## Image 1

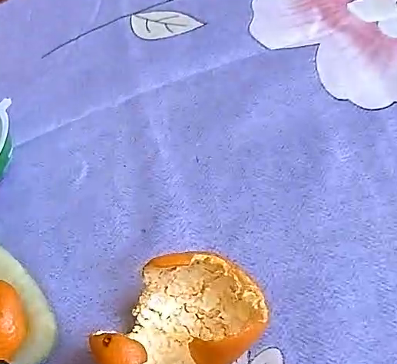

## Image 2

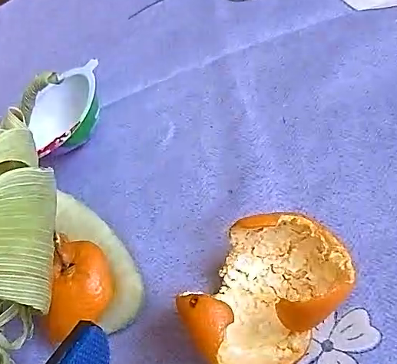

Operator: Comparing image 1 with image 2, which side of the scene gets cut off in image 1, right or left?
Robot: Left.
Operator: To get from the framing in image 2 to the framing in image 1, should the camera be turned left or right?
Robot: Right.
